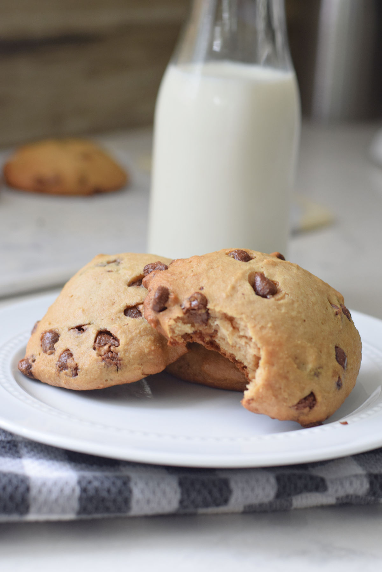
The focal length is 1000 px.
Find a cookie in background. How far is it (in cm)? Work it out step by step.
Pixel: (64, 168)
Endpoints: (4, 165), (128, 173)
Apparent size = √((128 - 4)² + (173 - 165)²) = 124 px
Physical size ≈ 7.3 cm
Distance = focal length · physical size / apparent size = 1000 · 7.3 / 124 = 58.9 cm
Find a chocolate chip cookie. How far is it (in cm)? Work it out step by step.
Pixel: (262, 328)
Endpoints: (162, 271), (354, 383)
Apparent size = √((354 - 162)² + (383 - 271)²) = 222 px
Physical size ≈ 7.0 cm
Distance = focal length · physical size / apparent size = 1000 · 7.0 / 222 = 31.5 cm
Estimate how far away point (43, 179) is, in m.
0.583
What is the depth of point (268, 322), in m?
0.312
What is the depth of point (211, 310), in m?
0.314
